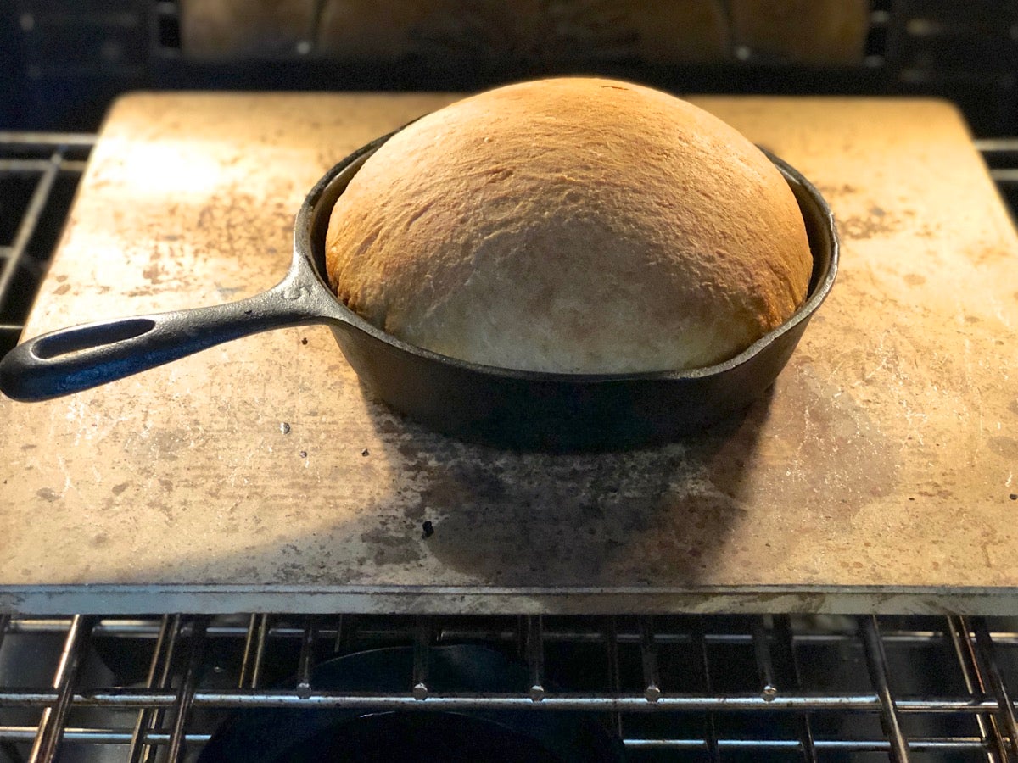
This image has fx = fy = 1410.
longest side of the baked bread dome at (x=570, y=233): 17.7 centimetres.
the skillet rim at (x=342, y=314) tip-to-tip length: 20.9 centimetres.
